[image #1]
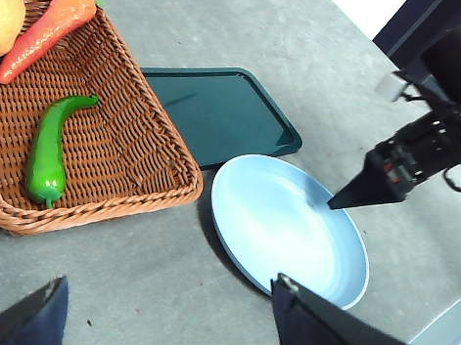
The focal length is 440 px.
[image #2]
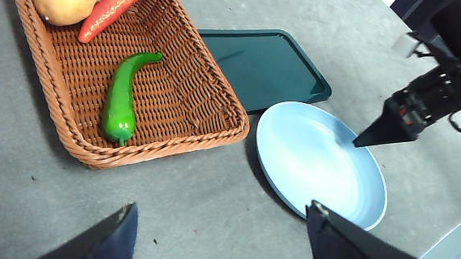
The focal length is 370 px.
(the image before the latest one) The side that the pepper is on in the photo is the left.
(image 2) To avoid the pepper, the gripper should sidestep right.
